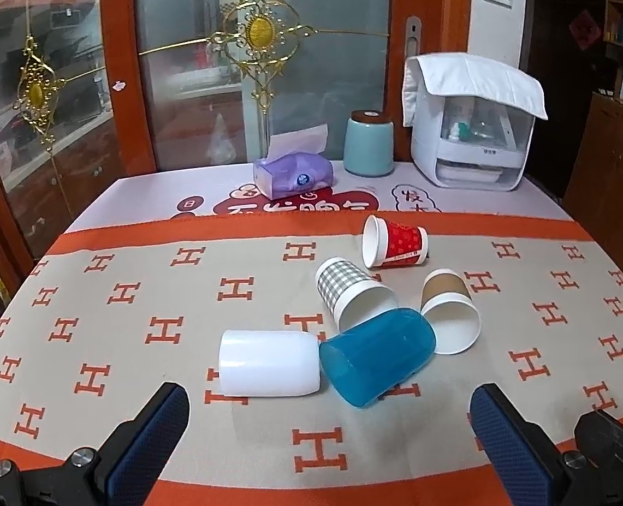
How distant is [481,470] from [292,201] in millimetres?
538

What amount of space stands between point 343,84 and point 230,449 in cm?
78.2

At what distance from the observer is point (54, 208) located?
1.151 metres

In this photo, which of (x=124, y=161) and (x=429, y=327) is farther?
(x=124, y=161)

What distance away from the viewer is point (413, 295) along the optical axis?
1.388 ft

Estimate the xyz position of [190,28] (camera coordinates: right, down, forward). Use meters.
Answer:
(-0.286, -0.539, 0.629)

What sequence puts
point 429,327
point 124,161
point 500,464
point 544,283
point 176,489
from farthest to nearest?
point 124,161 > point 544,283 > point 429,327 > point 176,489 > point 500,464

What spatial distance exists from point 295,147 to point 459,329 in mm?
449

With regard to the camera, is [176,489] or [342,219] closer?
[176,489]

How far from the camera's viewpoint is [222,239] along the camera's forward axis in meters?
0.535

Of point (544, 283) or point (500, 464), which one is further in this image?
point (544, 283)

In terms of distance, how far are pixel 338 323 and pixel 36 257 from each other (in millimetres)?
1348

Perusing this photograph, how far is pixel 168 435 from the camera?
8.9cm

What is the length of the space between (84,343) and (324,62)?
74.6 cm

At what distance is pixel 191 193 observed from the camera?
2.257 ft

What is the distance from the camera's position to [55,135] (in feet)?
4.036

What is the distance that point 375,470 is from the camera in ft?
0.800

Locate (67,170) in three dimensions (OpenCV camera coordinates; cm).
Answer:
(-110.6, -41.0, 120.7)

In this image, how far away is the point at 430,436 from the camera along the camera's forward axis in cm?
26.6

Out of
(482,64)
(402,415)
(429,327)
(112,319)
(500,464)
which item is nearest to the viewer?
(500,464)

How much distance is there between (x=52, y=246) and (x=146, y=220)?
22.7cm

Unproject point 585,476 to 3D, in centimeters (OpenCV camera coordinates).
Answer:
(6.6, 5.1, 4.6)

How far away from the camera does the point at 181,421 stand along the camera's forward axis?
3.89 inches
